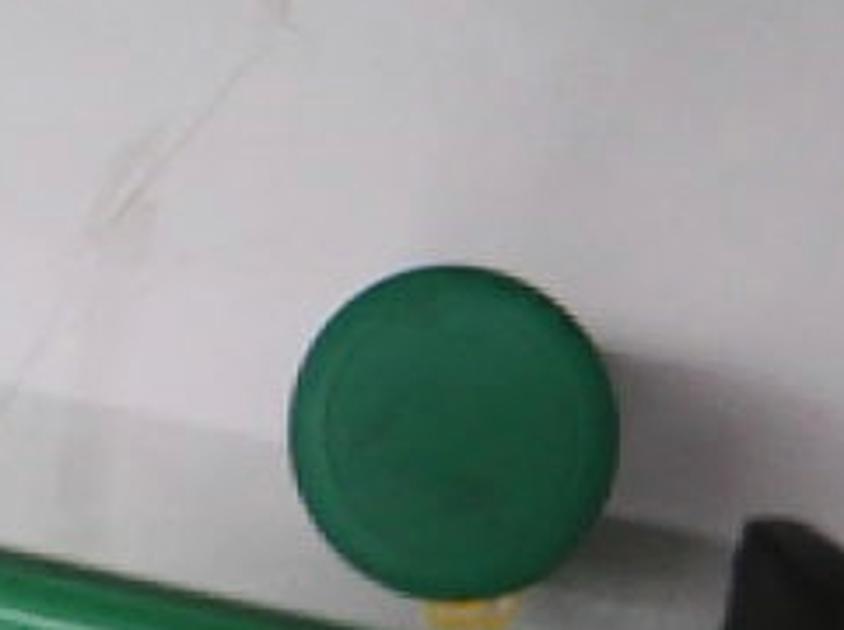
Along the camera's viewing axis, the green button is 0.201 m out.
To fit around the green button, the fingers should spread 0.038 m.
